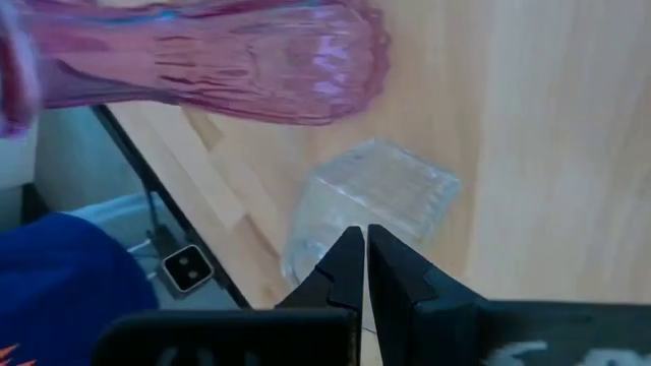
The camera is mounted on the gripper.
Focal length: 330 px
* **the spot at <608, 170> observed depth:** 5 inches
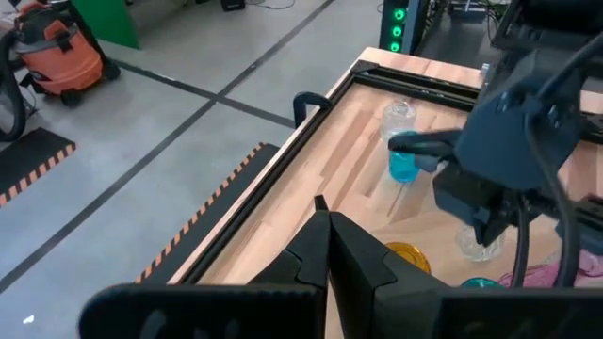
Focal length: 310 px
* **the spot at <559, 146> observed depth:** 7 inches
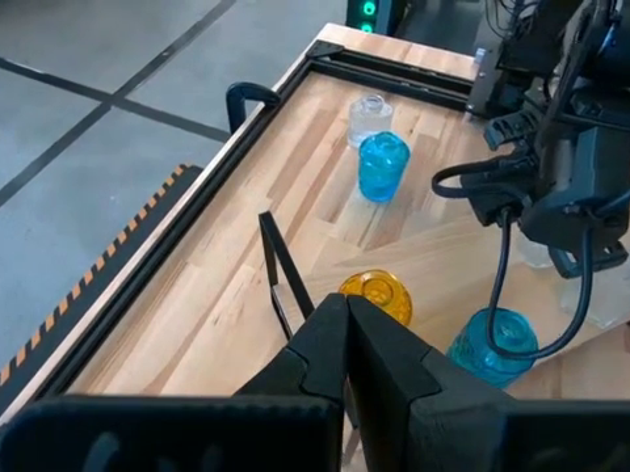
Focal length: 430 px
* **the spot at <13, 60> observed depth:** 92 inches
